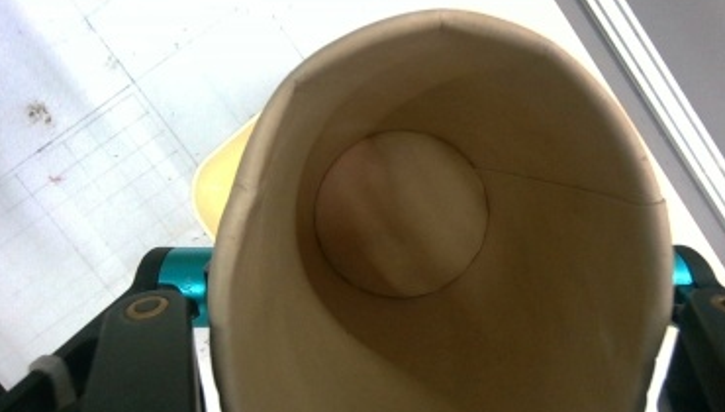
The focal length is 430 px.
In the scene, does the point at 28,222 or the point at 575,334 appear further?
the point at 28,222

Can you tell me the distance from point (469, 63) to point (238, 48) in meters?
0.317

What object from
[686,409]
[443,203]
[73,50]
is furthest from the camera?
[73,50]

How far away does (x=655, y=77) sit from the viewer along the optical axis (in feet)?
3.353

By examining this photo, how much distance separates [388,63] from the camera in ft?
0.261

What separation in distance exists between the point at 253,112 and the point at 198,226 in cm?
10.7

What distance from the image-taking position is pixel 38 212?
0.352 metres

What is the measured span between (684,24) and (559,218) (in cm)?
129.0

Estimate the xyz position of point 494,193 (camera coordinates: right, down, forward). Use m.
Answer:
(0.052, -0.005, 0.167)

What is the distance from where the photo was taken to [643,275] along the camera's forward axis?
0.075 metres

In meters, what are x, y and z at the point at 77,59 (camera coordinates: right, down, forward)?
(-0.233, -0.119, 0.346)

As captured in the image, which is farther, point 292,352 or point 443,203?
point 443,203

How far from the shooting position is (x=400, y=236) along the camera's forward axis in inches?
7.19

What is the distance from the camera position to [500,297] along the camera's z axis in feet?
0.505

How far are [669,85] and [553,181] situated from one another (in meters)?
1.222

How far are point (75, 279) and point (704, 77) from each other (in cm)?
136.3

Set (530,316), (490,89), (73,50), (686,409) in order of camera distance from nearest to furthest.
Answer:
1. (686,409)
2. (490,89)
3. (530,316)
4. (73,50)

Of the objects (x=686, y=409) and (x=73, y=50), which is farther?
(x=73, y=50)

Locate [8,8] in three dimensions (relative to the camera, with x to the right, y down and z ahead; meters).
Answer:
(-0.283, -0.158, 0.339)

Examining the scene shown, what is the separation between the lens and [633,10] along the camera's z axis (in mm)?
1035

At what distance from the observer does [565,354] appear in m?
0.095

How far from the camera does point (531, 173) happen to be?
118 millimetres

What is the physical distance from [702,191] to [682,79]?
285 mm
